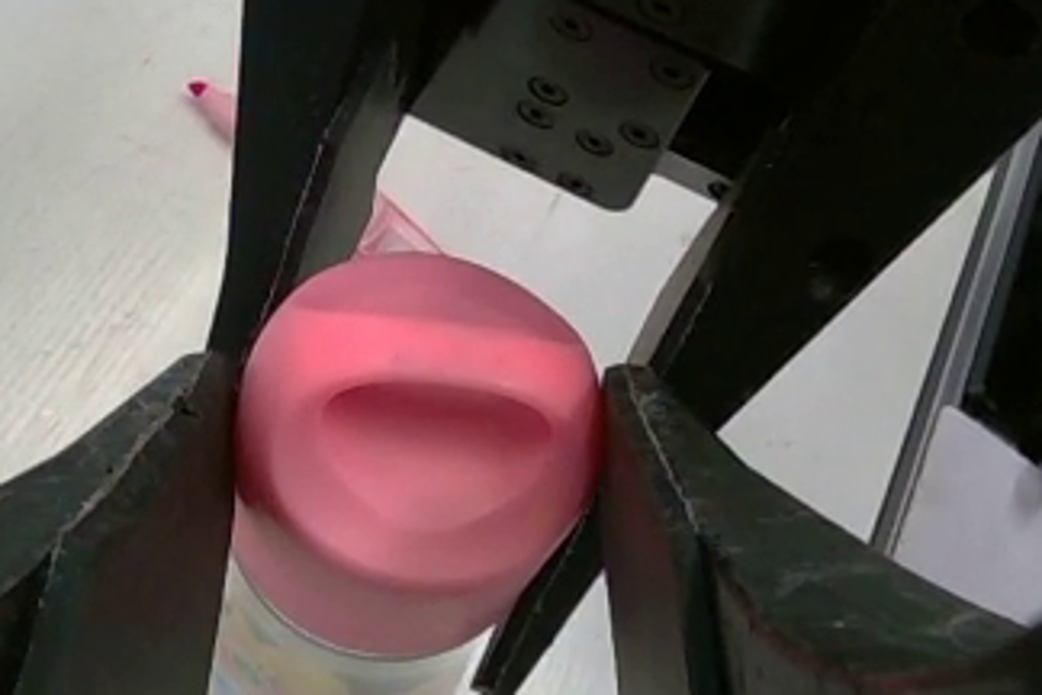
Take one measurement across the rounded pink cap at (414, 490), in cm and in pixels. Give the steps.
Actual size ≈ 4.6 cm
Opposite edges: (407, 656), (426, 254)
Apparent size = √((426 − 407)² + (656 − 254)²) = 402 px
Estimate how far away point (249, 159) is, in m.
0.16
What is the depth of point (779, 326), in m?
0.15
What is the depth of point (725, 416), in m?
0.16
